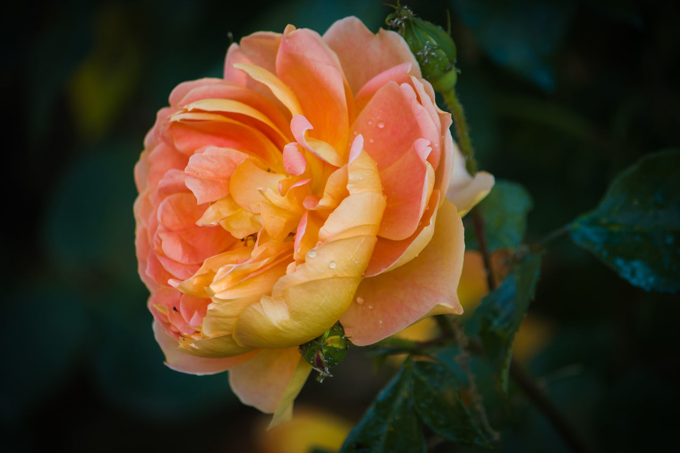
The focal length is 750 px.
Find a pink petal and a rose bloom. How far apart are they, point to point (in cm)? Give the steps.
Pink petal: at (398, 154), depth ≈ 18.2 cm
Rose bloom: at (298, 207), depth ≈ 18.6 cm
Gap in the image plane ≈ 2.8 cm
Depth gap = 18.6 - 18.2 = 0.4 cm
Straight-line distance = sqrt(gap in the image plane^2 + depth gap^2) = sqrt(2.8^2 + 0.4^2) = 2.8 cm
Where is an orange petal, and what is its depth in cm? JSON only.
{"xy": [322, 271], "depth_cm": 16.2}
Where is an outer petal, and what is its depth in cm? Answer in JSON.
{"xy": [409, 285], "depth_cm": 17.5}
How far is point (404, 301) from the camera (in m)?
0.17
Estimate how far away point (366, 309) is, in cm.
17.9
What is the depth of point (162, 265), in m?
0.19
